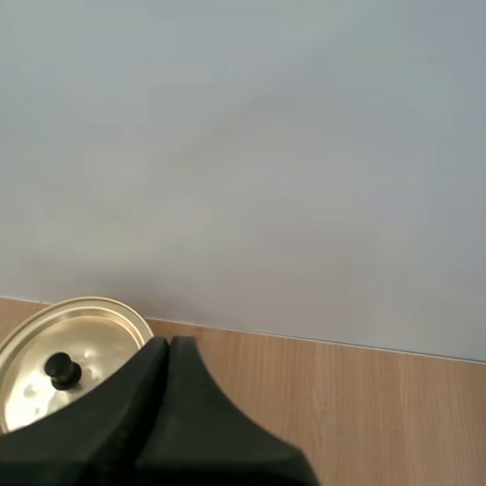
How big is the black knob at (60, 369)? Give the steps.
Actual size ≈ 3.4 cm
Edge pixels: (48, 358), (75, 384)
Size in pixels = √((75 − 48)² + (384 − 358)²) = 37 px
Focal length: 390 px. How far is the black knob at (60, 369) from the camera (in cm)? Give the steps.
Distance from the camera = focal length × actual size / size in pixels = 390 × 3.4 / 37 = 35.8 cm
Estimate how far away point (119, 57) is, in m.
0.214
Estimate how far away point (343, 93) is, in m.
0.205
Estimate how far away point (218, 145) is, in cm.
24.9
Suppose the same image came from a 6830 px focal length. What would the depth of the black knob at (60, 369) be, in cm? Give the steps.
Distance from the camera = focal length × actual size / size in pixels = 6830 × 3.4 / 37 = 627.6 cm
